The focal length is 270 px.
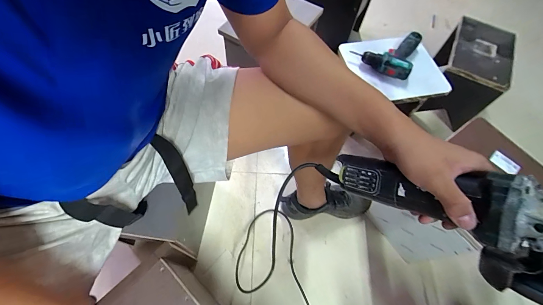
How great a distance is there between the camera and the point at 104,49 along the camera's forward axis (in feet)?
0.720

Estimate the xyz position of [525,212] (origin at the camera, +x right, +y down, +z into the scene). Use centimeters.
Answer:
(22.5, 5.4, 23.9)

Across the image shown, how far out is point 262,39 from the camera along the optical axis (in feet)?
1.306

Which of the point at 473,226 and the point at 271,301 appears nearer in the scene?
the point at 473,226

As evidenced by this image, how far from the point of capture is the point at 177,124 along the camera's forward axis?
459 mm

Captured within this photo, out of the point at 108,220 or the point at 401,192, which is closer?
the point at 401,192

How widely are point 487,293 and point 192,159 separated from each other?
964mm

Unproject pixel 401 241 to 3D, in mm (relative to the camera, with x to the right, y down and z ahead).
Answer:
(377, 260, 781)

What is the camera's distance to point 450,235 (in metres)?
0.626

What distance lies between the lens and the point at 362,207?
0.858 metres

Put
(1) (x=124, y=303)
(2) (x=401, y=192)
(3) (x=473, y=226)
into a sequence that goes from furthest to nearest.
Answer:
1. (1) (x=124, y=303)
2. (2) (x=401, y=192)
3. (3) (x=473, y=226)

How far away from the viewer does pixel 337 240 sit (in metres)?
0.872

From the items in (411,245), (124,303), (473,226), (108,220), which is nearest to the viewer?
(473,226)

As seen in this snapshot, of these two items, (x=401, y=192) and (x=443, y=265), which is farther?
(x=443, y=265)

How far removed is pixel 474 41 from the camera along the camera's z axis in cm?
92.9

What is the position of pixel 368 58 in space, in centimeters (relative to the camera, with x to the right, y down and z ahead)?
(30.4, -29.5, 84.5)

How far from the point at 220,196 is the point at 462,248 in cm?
67.6

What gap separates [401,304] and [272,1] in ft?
2.870

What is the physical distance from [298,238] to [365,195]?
0.541 metres

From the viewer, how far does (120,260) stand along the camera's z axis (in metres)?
0.797

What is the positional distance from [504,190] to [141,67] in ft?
1.198

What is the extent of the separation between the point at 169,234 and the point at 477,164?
0.557 m

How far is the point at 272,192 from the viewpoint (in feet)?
3.007
